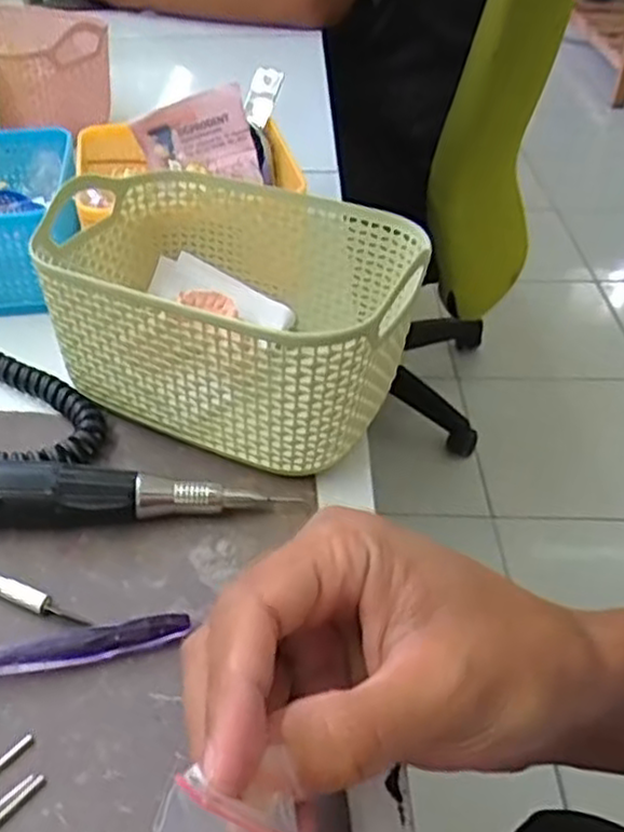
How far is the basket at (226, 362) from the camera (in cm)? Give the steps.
Edges: (31, 250), (402, 357)
Real span ~ 18.6 cm
Span in pixels = sqrt((402 - 31)**2 + (357 - 250)**2) = 386 px
Focal length ~ 760 px
Distance = focal length * real span / span in pixels = 760 * 18.6 / 386 = 36.6 cm
